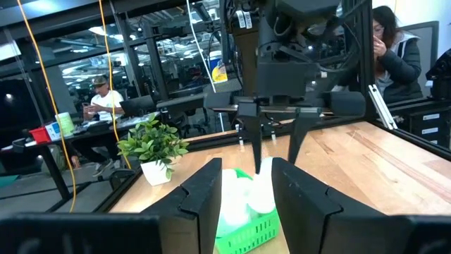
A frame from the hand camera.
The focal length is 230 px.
* **the white pot width (real) (centimeters):** 6
* **the white pot depth (from camera) (centimeters):** 58
* **the green basket depth (from camera) (centimeters):** 32
